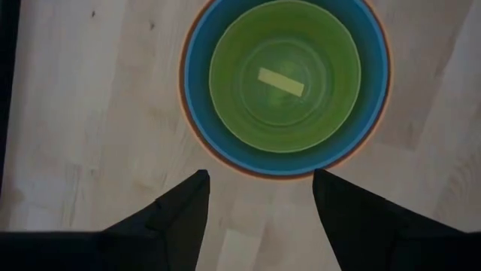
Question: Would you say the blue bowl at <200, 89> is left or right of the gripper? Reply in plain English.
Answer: To bring the tool in line with the blue bowl at <200, 89>, nudge it left.

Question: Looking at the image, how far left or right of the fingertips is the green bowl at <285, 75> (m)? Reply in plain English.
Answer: With respect to the gripper tips, the lateral displacement of the green bowl at <285, 75> is 0.033 metres right.

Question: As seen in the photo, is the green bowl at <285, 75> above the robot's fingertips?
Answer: Yes.

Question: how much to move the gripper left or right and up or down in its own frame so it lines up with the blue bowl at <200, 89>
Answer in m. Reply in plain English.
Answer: The in-plane displacement from the gripper axis to the blue bowl at <200, 89> amounts to 0.044 metres left and 0.025 metres up.

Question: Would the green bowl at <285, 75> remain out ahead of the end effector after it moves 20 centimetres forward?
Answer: no

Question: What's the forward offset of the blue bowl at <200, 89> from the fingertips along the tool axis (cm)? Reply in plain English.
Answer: Moving straight along its axis, the tool tip reaches the level of the blue bowl at <200, 89> after 10.0 centimetres.

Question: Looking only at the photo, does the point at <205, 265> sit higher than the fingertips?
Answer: No.

